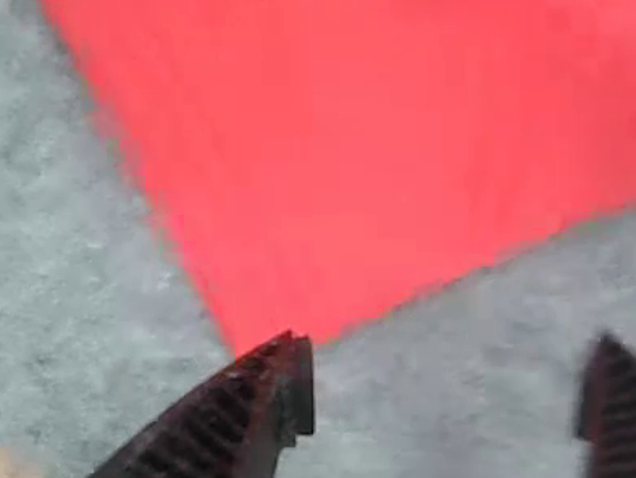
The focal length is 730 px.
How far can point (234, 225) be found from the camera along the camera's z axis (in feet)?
0.513

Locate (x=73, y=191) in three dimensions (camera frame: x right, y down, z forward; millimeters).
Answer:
(-49, -9, 150)

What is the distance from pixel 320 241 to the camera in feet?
0.525

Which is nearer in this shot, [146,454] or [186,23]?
[146,454]

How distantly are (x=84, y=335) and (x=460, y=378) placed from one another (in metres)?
0.087

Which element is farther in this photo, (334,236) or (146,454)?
(334,236)

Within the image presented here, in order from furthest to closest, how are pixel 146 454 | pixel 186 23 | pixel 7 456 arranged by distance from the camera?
pixel 7 456
pixel 186 23
pixel 146 454

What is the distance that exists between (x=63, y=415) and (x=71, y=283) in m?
0.031

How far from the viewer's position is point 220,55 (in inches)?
5.74

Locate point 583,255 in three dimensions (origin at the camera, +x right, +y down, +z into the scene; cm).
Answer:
(6.3, 0.4, 17.0)

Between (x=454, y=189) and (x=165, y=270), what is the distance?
0.065 meters

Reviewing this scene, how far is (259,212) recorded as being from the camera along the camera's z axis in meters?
0.156

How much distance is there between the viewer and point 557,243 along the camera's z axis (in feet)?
0.553

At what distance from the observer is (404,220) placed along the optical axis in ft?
0.529

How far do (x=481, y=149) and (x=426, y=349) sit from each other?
4.9cm

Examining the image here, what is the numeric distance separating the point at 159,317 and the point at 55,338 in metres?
0.022

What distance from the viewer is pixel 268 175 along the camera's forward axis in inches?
6.06

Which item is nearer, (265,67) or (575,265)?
(265,67)

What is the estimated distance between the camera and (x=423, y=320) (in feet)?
0.556

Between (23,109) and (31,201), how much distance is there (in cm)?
1.8

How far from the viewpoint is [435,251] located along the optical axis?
0.540 ft

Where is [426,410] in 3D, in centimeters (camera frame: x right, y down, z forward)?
(2.7, 4.2, 17.7)

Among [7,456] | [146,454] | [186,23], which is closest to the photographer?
[146,454]
